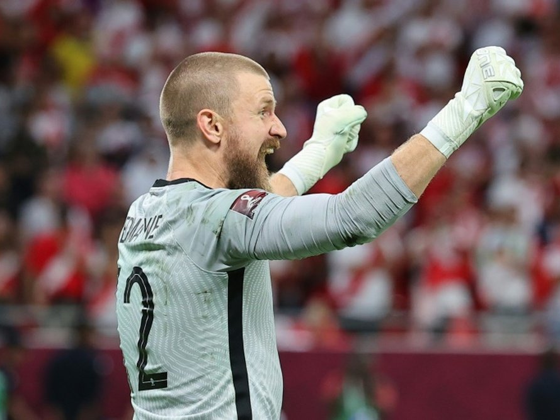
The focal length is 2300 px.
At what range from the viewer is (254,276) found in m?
6.20

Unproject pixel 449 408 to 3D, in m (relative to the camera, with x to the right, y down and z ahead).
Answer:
(1.54, 1.81, 20.90)

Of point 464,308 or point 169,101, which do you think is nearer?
point 169,101

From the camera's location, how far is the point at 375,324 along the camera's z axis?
20.3 m

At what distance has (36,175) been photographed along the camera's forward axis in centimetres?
2494

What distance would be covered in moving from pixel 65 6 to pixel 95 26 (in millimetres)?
559

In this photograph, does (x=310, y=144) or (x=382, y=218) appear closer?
(x=382, y=218)

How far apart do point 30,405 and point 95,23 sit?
8.59 metres

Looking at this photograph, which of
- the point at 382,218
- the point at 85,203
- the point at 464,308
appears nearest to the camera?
the point at 382,218

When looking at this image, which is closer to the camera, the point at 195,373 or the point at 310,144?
the point at 195,373

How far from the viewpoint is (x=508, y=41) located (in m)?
25.5

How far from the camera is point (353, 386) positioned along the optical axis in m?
19.5

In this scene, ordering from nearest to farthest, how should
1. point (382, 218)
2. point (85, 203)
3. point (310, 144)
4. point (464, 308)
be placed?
point (382, 218)
point (310, 144)
point (464, 308)
point (85, 203)

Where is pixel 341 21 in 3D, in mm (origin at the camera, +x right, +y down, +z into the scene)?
(726, -2239, 27277)

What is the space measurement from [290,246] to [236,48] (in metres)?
21.6

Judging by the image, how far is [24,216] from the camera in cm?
2417

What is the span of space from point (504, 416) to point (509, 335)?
974 mm

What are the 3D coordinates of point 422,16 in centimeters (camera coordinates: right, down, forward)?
(163, -220, 2608)

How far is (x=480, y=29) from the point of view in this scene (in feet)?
85.3

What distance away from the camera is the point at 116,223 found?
22.2m

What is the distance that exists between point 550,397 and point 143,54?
10.2 metres

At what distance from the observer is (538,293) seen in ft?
65.3

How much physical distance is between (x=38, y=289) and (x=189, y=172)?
52.2 feet
